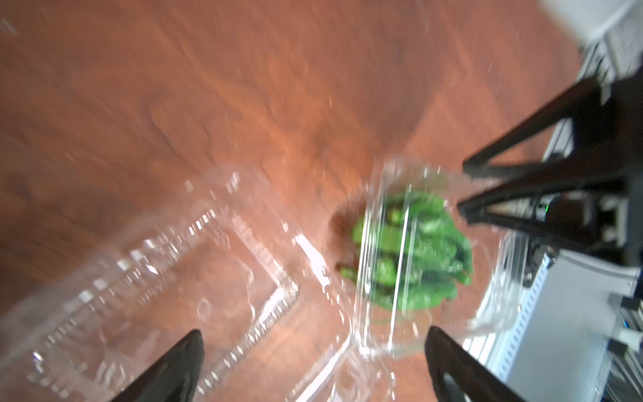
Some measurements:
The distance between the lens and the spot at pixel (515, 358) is 352 mm.
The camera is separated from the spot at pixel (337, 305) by 209 mm.
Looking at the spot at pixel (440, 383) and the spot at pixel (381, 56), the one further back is the spot at pixel (381, 56).
